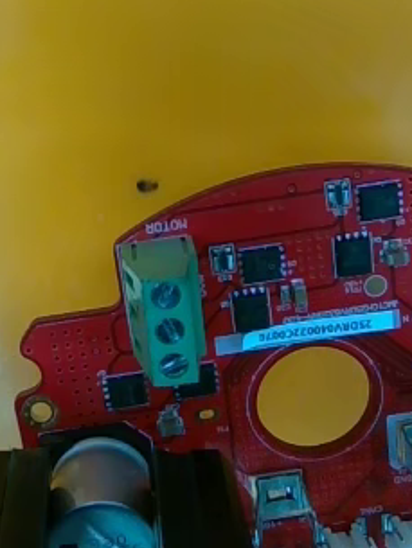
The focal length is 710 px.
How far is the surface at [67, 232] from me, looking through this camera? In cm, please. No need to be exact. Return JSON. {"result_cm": 14}
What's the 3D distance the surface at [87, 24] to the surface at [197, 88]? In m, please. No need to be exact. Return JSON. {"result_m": 0.02}
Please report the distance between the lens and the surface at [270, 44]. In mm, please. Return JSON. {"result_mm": 125}
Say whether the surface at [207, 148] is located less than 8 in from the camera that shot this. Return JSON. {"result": true}
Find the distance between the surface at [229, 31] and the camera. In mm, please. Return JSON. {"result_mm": 122}
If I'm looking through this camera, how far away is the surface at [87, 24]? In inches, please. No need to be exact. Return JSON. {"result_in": 5}
